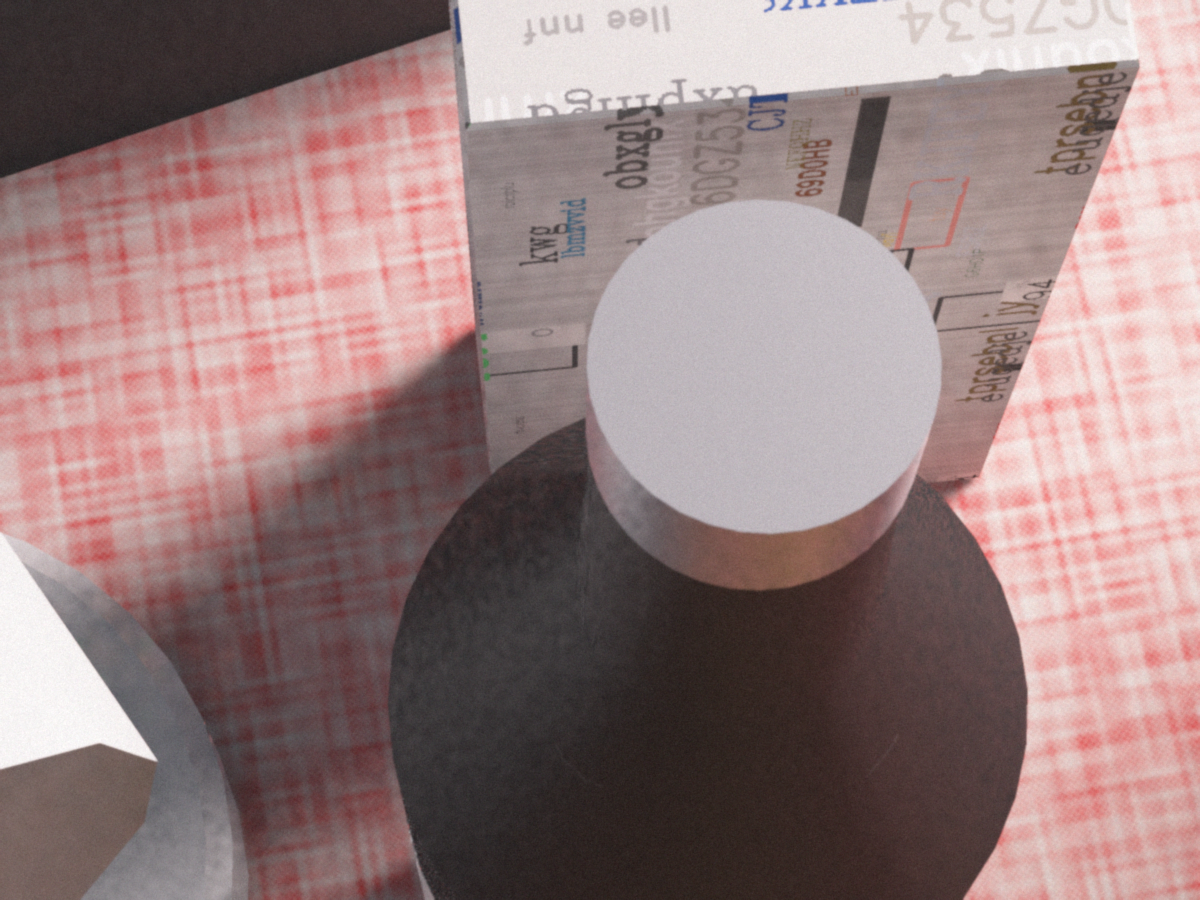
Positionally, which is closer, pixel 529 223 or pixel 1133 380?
pixel 529 223

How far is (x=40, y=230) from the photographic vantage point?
23.52 inches

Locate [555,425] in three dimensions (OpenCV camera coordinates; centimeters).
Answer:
(-0.7, -0.4, 52.9)

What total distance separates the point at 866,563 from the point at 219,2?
0.305 metres

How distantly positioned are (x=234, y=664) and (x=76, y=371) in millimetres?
64

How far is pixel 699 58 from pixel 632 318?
152mm

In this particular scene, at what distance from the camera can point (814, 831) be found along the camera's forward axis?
342 mm

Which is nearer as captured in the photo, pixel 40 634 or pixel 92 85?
pixel 40 634

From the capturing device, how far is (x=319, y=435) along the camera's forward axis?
585mm

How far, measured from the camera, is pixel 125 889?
0.523 meters

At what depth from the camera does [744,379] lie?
269mm

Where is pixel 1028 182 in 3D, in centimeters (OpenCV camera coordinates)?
(6.1, -3.8, 45.1)

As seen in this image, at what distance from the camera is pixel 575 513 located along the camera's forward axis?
337mm

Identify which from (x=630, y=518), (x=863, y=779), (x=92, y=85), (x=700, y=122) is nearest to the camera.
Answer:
(x=630, y=518)

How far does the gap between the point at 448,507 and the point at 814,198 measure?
0.497 feet

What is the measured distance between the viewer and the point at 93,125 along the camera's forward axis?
23.40 inches

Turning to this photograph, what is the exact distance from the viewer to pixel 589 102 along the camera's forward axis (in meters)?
0.415
